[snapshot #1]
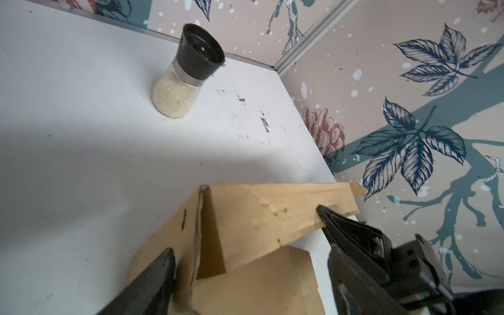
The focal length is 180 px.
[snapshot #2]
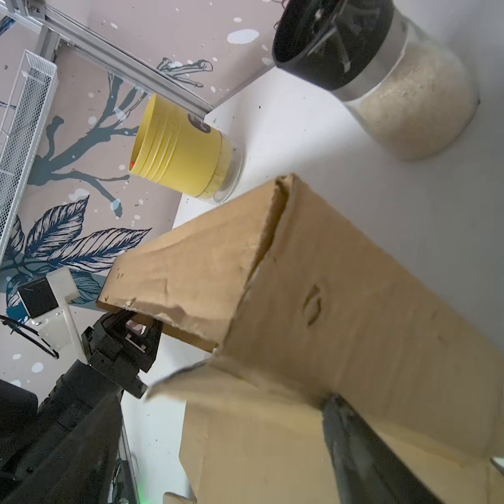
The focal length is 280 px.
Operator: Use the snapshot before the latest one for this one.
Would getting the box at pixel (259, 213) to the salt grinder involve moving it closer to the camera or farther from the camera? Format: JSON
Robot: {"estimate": "farther"}
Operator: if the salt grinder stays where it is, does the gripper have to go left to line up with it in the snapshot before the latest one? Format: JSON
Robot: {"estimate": true}
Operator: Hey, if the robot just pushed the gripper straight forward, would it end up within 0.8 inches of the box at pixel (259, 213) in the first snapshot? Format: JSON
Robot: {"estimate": true}
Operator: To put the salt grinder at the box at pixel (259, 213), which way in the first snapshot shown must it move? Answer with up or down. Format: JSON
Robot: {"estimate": "down"}
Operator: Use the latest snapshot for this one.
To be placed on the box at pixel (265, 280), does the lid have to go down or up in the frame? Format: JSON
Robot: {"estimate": "down"}
